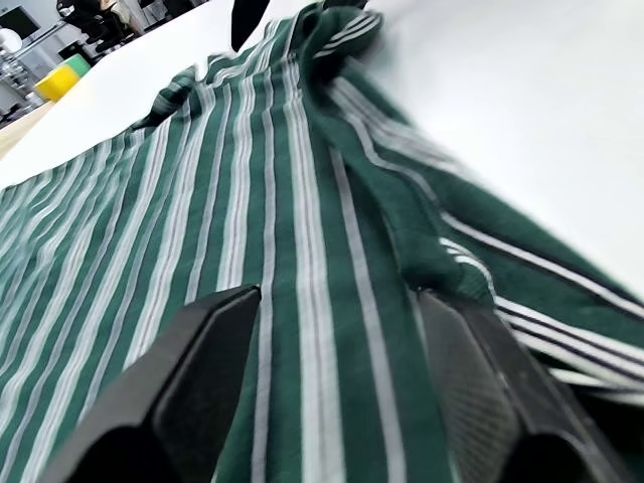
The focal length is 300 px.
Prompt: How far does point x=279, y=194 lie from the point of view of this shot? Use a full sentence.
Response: Measured from the camera, point x=279, y=194 is 17.1 centimetres away.

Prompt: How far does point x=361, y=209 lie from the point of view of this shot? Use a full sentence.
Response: Measured from the camera, point x=361, y=209 is 14.3 centimetres away.

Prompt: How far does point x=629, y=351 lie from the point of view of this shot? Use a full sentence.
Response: Measured from the camera, point x=629, y=351 is 7.7 centimetres away.

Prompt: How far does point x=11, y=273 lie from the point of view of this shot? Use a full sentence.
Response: Measured from the camera, point x=11, y=273 is 23.0 centimetres away.

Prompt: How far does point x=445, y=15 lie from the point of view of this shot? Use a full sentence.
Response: Measured from the camera, point x=445, y=15 is 22.1 centimetres away.

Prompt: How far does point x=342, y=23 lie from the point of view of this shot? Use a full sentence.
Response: Measured from the camera, point x=342, y=23 is 22.4 centimetres away.

